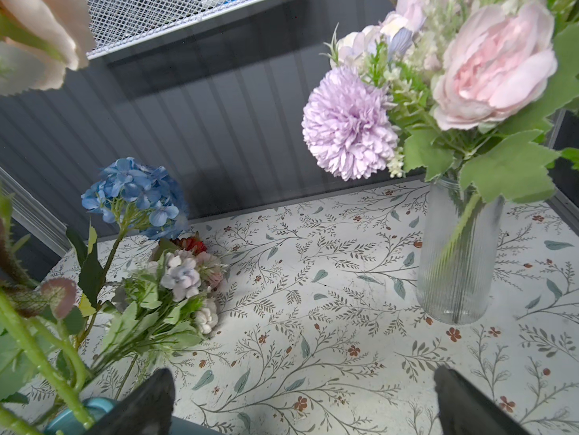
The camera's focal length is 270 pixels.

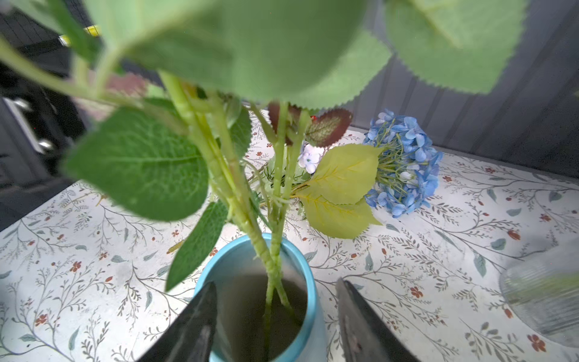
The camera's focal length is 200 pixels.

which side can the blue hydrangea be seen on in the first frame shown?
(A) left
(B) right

(A)

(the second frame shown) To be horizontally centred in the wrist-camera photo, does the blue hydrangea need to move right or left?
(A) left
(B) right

(A)

